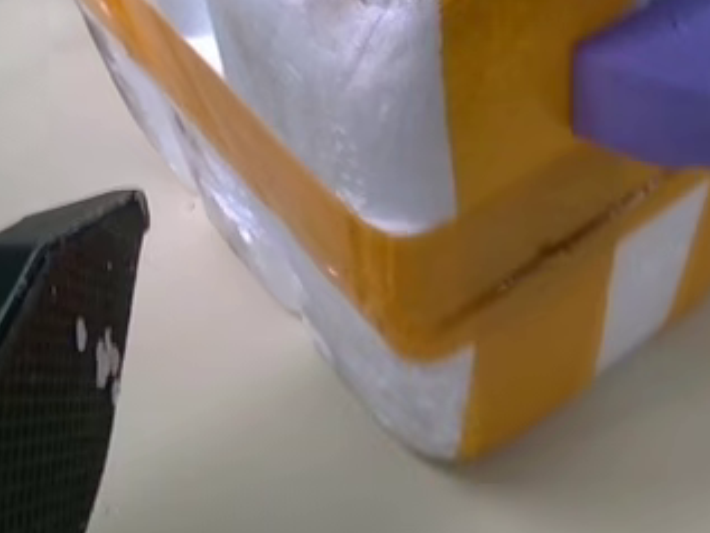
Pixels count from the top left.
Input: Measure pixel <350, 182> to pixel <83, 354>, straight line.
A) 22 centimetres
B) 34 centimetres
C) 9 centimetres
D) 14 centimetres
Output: C) 9 centimetres
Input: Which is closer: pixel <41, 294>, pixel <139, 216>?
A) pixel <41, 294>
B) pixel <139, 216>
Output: A) pixel <41, 294>
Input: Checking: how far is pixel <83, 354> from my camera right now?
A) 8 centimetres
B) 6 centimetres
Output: A) 8 centimetres
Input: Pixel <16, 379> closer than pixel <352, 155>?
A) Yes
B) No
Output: A) Yes
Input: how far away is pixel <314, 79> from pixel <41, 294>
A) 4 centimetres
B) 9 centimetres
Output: B) 9 centimetres
